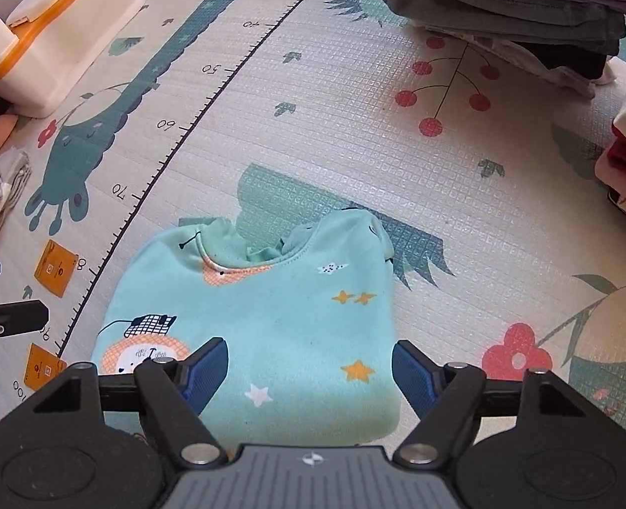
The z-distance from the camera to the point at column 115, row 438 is 0.054 m.
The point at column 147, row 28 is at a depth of 0.562 m.
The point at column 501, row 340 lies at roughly 0.259 m from the camera.
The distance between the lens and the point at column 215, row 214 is 0.360 m.
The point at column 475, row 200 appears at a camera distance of 0.302 m.
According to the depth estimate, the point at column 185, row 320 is 0.235 m from the camera.
